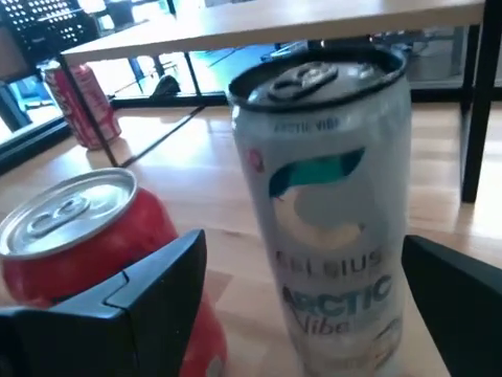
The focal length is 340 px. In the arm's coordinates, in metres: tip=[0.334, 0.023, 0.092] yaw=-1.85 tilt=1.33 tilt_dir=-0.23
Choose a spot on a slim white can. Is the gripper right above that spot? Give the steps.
Slim white can: pixel (328, 211)
Going straight down, the gripper lands at: (313, 246)
Error right in the image ~ 0.006 m
Error up in the image ~ 0.001 m
Image right, in the arm's axes = (cos(yaw), sin(yaw)) = (cos(-1.85), sin(-1.85)) = (-0.276, -0.961)
Image up, in the arm's axes = (-sin(yaw), cos(yaw)) = (0.961, -0.276)
Move = error right * image right + error up * image up = 0.006 * (-0.276, -0.961) + 0.001 * (0.961, -0.276) = (-0.001, -0.006) m
New position = tip + move = (0.334, 0.023) + (-0.001, -0.006) = (0.333, 0.017) m
Length of the move = sqrt((-0.001)**2 + (-0.006)**2) = 0.006 m
Lined up (within 0.02 m)? 0.006 < 0.02, so yes
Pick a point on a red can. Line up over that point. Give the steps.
Red can: pixel (97, 251)
Going straight down, the gripper lands at: (313, 246)
Error right in the image ~ -0.075 m
Error up in the image ~ 0.004 m
Image right, in the arm's axes = (cos(yaw), sin(yaw)) = (cos(-1.85), sin(-1.85)) = (-0.276, -0.961)
Image up, in the arm's axes = (-sin(yaw), cos(yaw)) = (0.961, -0.276)
Move = error right * image right + error up * image up = -0.075 * (-0.276, -0.961) + 0.004 * (0.961, -0.276) = (0.025, 0.071) m
New position = tip + move = (0.334, 0.023) + (0.025, 0.071) = (0.359, 0.094) m
Length of the move = sqrt(0.025**2 + 0.071**2) = 0.075 m
Lined up already (within 0.02 m)? 0.075 >= 0.02, so no
